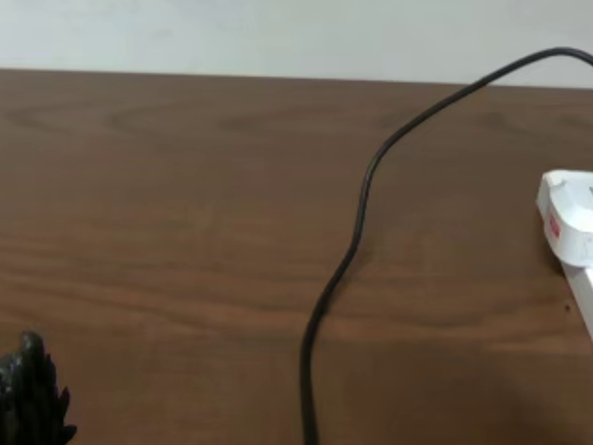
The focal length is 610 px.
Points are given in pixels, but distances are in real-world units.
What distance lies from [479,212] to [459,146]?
3.71 inches

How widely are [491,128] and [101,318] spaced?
0.353 metres

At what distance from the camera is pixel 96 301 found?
1.181 feet

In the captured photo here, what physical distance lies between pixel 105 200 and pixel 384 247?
7.92 inches

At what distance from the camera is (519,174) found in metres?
0.454

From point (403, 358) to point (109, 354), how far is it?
0.496ft

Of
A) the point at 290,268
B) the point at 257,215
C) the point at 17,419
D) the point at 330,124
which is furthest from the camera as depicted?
the point at 330,124

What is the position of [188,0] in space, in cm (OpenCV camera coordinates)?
(-10.4, -21.6, 58.5)

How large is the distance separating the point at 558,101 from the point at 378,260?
0.996 ft

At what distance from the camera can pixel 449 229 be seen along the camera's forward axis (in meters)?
0.402

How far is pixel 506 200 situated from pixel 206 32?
0.343m

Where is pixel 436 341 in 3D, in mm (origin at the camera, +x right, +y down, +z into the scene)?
(75, 63, 324)

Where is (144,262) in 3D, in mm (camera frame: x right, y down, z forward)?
(-92, 24, 387)

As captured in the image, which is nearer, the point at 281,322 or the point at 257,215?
the point at 281,322

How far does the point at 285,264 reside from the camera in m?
0.380

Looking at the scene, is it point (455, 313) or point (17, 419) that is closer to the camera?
point (17, 419)

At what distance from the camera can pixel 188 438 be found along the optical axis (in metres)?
0.284

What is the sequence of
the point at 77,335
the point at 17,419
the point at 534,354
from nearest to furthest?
1. the point at 17,419
2. the point at 534,354
3. the point at 77,335

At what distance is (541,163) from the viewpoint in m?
0.466

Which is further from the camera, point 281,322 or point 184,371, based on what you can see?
point 281,322

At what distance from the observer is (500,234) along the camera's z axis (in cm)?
39.6

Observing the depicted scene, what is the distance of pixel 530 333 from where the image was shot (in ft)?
1.065

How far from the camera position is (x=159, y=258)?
1.272ft
